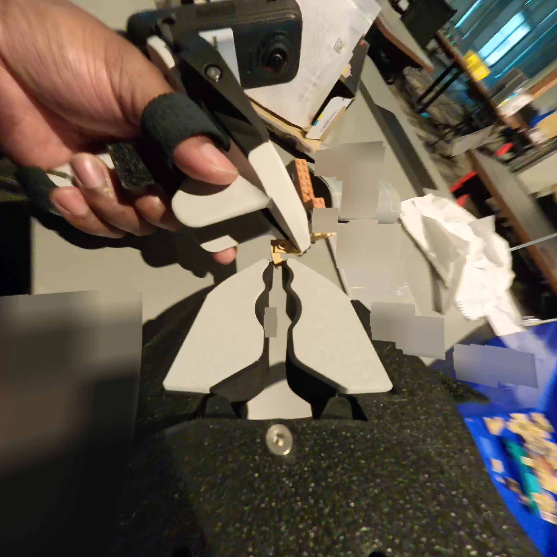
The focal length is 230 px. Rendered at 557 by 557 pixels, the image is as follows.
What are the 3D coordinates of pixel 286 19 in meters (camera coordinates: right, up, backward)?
(0.005, 0.162, -0.146)

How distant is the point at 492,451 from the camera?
0.277 m

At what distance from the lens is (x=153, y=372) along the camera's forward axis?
0.067 m

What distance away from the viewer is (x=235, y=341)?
0.077m

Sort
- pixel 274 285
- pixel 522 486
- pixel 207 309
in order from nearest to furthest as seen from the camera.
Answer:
pixel 207 309 → pixel 274 285 → pixel 522 486

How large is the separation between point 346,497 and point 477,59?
517.8 cm

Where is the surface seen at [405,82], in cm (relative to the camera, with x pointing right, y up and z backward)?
(233.1, 359.9, -429.2)

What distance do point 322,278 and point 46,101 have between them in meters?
0.151

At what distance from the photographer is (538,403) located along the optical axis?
0.169 metres

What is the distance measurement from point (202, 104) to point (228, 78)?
1.8 cm

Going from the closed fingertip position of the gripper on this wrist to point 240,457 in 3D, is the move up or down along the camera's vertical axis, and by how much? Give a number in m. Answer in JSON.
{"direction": "down", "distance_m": 0.045}

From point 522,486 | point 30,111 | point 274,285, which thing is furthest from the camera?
point 522,486

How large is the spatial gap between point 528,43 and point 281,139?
26.833 feet

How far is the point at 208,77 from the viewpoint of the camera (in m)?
0.104

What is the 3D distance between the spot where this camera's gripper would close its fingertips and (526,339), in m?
0.384

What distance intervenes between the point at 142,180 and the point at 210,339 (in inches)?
3.54

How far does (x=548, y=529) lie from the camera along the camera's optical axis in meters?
0.267

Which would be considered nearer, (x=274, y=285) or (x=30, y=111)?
(x=30, y=111)

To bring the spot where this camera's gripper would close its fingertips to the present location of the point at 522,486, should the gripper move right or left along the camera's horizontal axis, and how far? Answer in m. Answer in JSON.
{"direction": "right", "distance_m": 0.284}

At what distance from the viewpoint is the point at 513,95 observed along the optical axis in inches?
119.41

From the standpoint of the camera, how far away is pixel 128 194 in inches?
5.12

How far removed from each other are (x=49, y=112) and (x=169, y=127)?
7.1cm

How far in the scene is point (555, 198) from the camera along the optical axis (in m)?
2.140

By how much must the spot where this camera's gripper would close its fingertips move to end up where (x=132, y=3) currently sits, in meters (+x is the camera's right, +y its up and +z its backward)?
(-0.177, 0.324, -0.139)

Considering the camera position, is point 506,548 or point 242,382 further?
point 242,382

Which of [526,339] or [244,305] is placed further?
[526,339]

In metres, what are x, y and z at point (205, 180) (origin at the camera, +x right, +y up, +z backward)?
(-0.034, 0.046, -0.110)
